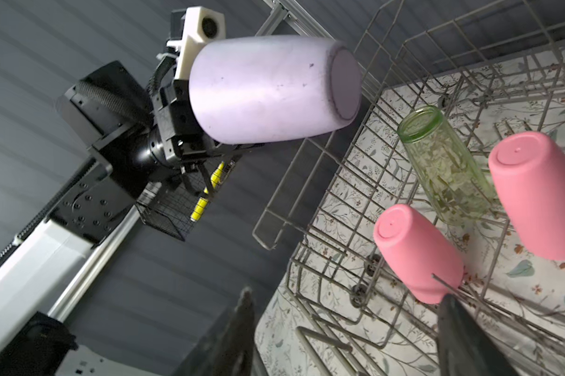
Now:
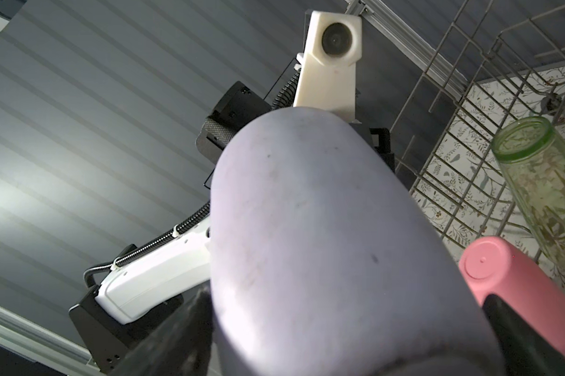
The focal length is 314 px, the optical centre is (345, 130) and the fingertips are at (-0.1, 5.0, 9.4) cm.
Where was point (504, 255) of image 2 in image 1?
[408, 217]
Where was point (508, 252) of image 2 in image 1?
[411, 214]
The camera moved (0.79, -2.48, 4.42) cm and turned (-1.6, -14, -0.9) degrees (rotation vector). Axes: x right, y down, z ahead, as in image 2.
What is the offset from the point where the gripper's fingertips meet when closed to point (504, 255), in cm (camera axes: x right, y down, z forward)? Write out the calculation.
In image 1: (408, 217)
Lens distortion: small
Corrected for the turn = (408, 217) rotated by (1.6, 14, 0.9) degrees = (491, 216)
Disparity in y = 216 − 255 = -39 px
Pixels from centre = 216 − 130 = 86 px
Depth = (focal length × move down − pixels from centre × move ahead) / disparity = (314 × (-2.48) − 86 × 4.42) / (-39) = (-778.72 − 380.12) / (-39) = -1158.84 / (-39) = 29.7 cm
Right of the camera ≈ 15.1 cm
Down from the camera ≈ 11.1 cm
Offset = (right, down, depth) − fingertips = (15.1, 11.1, 29.7) − (-0.1, 5.0, 9.4) = (15.2, 6.1, 20.3) cm
Between the fingers? no
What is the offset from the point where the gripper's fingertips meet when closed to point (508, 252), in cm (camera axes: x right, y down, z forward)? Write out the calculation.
In image 1: (411, 214)
Lens distortion: small
Corrected for the turn = (411, 214) rotated by (1.6, 14, 0.9) degrees = (495, 213)
Disparity in y = 213 − 252 = -39 px
Pixels from centre = 213 − 130 = 83 px
Depth = (focal length × move down − pixels from centre × move ahead) / disparity = (314 × (-2.48) − 83 × 4.42) / (-39) = (-778.72 − 366.86) / (-39) = -1145.58 / (-39) = 29.4 cm
Right of the camera ≈ 15.3 cm
Down from the camera ≈ 10.8 cm
Offset = (right, down, depth) − fingertips = (15.3, 10.8, 29.4) − (-0.1, 5.0, 9.4) = (15.4, 5.8, 20.0) cm
Between the fingers? no
